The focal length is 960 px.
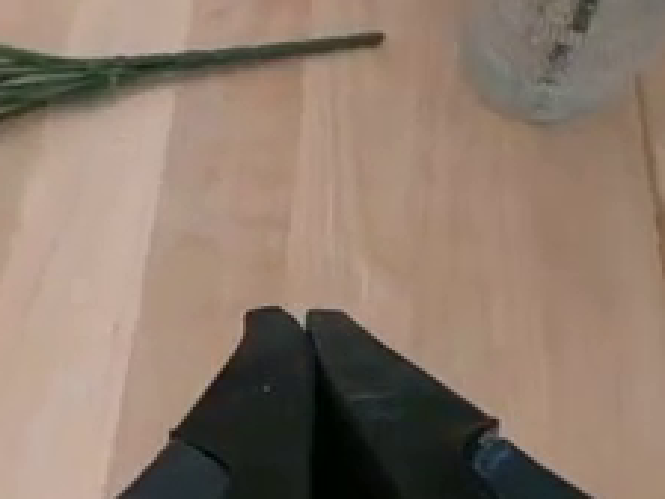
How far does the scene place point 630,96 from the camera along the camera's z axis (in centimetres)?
41.5

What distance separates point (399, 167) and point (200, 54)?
3.49 inches

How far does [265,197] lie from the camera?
34.8 centimetres

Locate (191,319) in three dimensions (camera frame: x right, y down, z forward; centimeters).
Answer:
(-4.8, 2.3, 31.7)

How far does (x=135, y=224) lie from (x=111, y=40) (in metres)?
0.084

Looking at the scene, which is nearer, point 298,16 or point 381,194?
point 381,194

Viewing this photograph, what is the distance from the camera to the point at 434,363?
1.085 ft

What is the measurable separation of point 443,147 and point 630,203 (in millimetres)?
75

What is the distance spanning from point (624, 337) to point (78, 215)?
19.6cm

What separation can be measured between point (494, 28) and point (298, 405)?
0.311 m

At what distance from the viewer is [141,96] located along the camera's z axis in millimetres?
358

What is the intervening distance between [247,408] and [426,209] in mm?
286

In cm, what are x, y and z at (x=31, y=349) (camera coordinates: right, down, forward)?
(-9.7, 3.2, 29.9)

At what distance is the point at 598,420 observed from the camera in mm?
335

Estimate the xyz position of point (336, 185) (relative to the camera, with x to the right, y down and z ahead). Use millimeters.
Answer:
(0, -24, 358)

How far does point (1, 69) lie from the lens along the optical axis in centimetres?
34.0

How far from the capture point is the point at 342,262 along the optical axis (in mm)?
342

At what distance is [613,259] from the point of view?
0.370 m

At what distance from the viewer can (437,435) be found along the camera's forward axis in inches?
3.01
